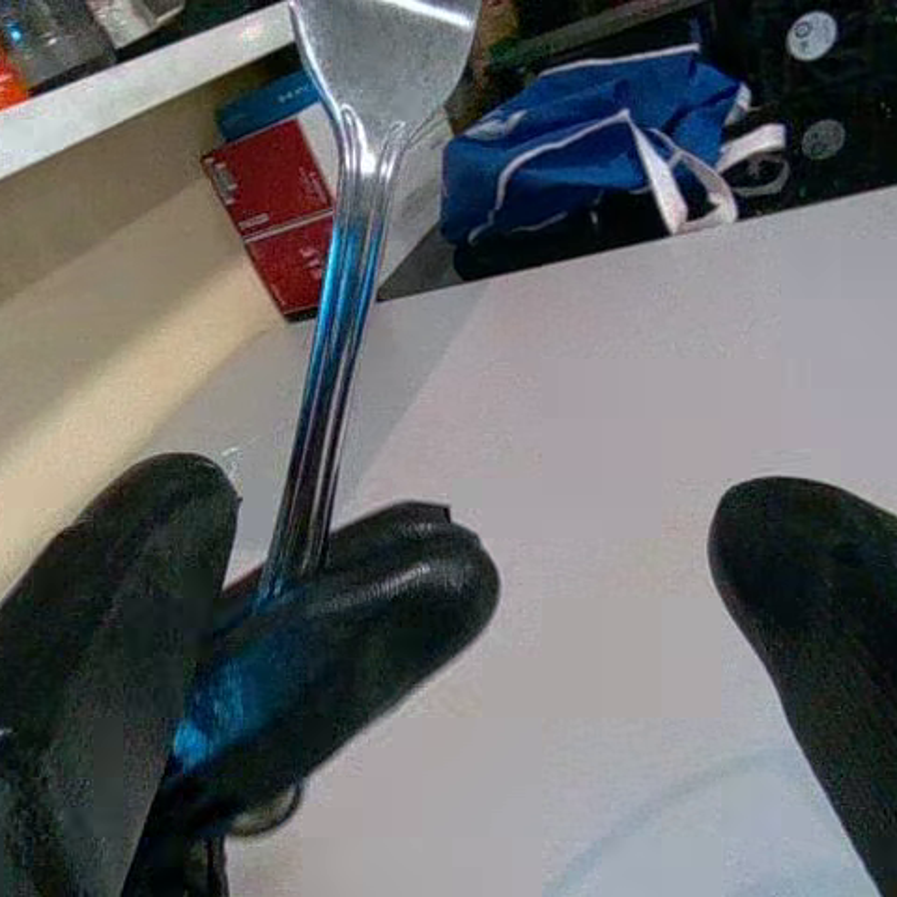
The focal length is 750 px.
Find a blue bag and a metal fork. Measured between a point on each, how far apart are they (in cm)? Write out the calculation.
Blue bag: at (632, 122), depth ≈ 72.6 cm
Metal fork: at (387, 60), depth ≈ 11.7 cm
Gap across the image ≈ 32.9 cm
Depth gap = 72.6 − 11.7 = 60.9 cm
Straight-line distance = √(gap across the image² + depth gap²) = √(32.9² + 60.9²) = 69.2 cm
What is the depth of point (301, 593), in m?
0.106
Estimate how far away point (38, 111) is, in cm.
49.1
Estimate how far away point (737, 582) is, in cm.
9.5
